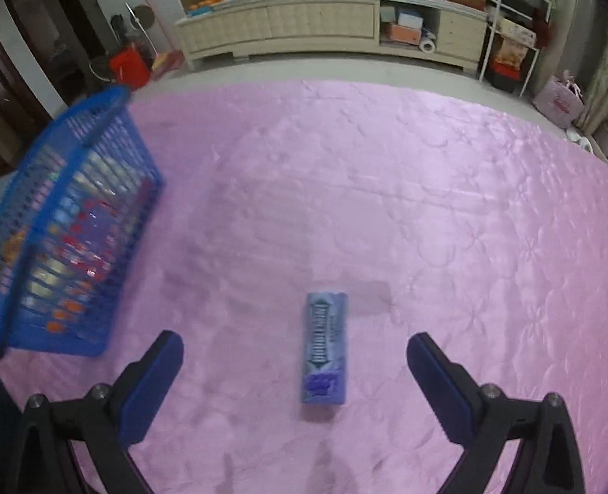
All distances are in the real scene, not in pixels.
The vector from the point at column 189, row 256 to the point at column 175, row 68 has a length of 181.9 cm.
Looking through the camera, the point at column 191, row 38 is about 107.4 cm away.
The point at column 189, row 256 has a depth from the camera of 22.3 cm.
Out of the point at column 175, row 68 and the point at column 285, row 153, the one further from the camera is the point at column 175, row 68.
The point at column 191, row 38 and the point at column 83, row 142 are 151.5 cm apart.
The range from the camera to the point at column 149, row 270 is 22.1 cm.
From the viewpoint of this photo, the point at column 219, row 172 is 26.5 cm away.
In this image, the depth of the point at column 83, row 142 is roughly 13.4 cm.
